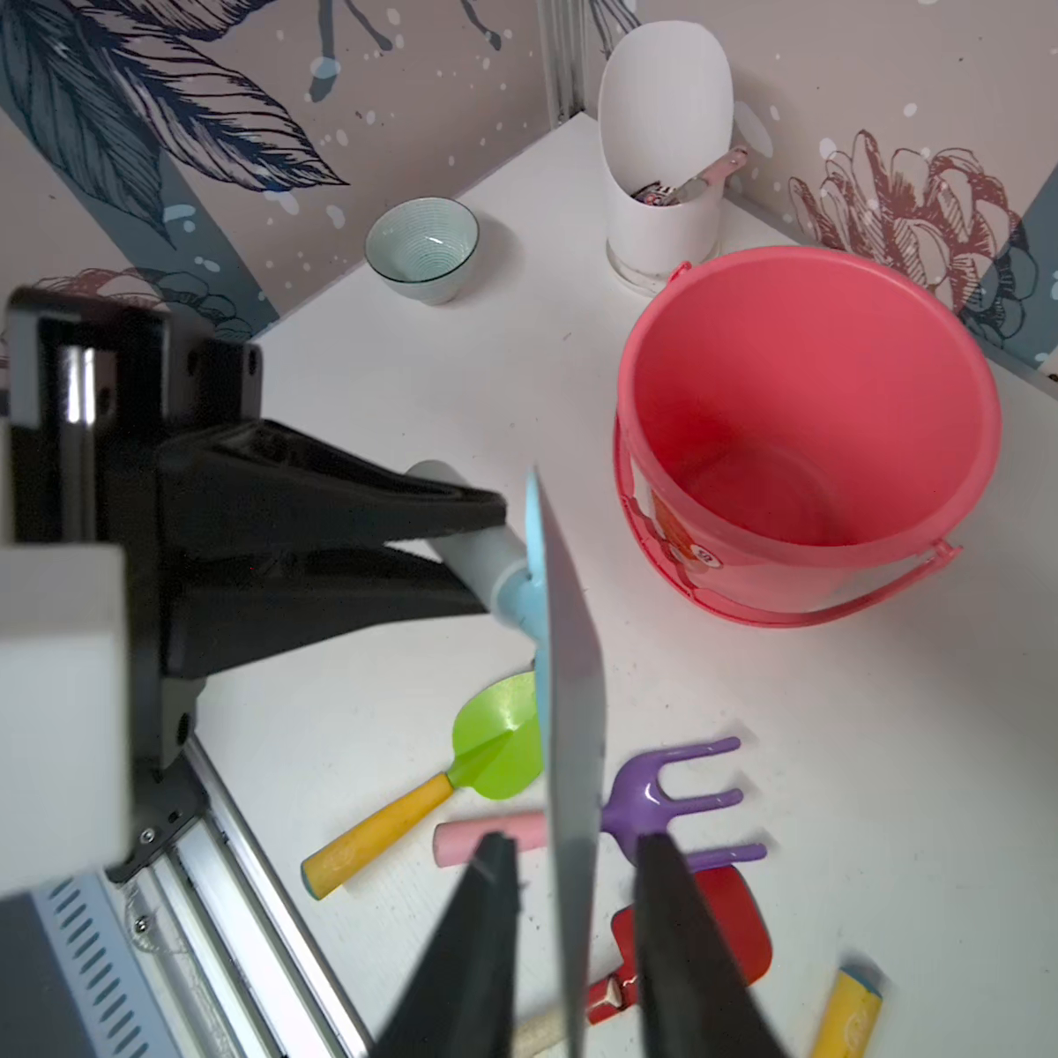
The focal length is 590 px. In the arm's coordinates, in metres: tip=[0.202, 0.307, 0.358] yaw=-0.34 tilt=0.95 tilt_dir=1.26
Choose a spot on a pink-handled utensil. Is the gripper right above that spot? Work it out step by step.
Pink-handled utensil: at (642, 809)
Where the gripper would land: (581, 861)
Gap right in the image ≈ 0.029 m
Gap up in the image ≈ 0.027 m
Image right, in the arm's axes = (cos(yaw), sin(yaw)) = (cos(-0.34), sin(-0.34)) = (0.943, -0.333)
Image up, in the arm's axes = (-sin(yaw), cos(yaw)) = (0.333, 0.943)
Move = gap right × image right + gap up × image up = 0.029 × (0.943, -0.333) + 0.027 × (0.333, 0.943) = (0.036, 0.016) m
Goal = tip + move = (0.202, 0.307) + (0.036, 0.016) = (0.238, 0.323) m
Distance to move = √(0.036² + 0.016²) = 0.039 m
Lined up (within 0.02 m)? 0.039 ≥ 0.02, so no
